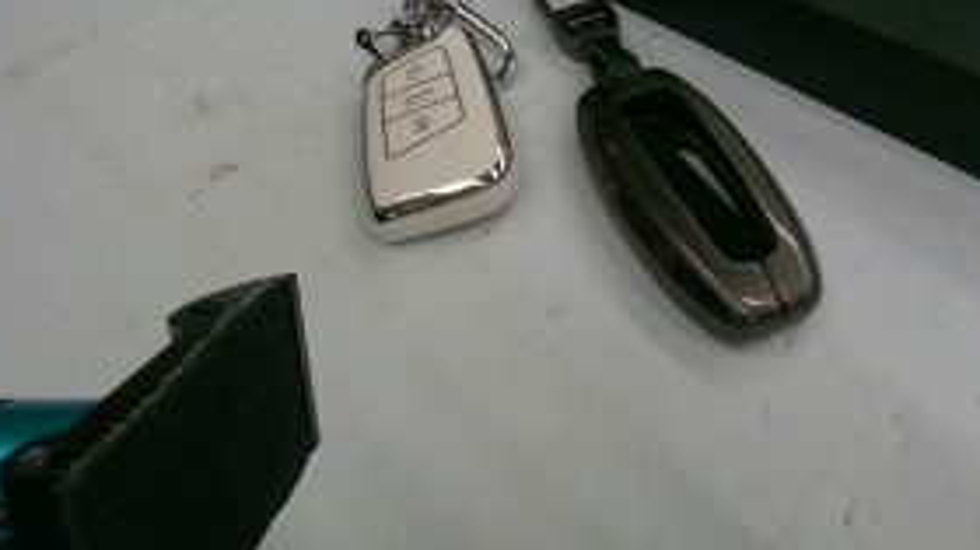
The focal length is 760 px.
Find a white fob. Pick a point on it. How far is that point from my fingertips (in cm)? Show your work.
Where the fingertips would meet: pixel (647, 316), depth: about 11.2 cm
White fob: pixel (442, 159), depth: about 19.8 cm
Forward = object depth - fingertip depth = 19.8 - 11.2 = 8.6 cm
Right of the fingertips: about -4.6 cm
Down from the fingertips: about -3.6 cm
Total distance = sqrt(forward^2 + right^2 + down^2) = sqrt(8.6^2 + (-4.6)^2 + (-3.6)^2) = 10.4 cm
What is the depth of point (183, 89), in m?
0.239
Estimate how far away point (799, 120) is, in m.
0.224
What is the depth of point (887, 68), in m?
0.204
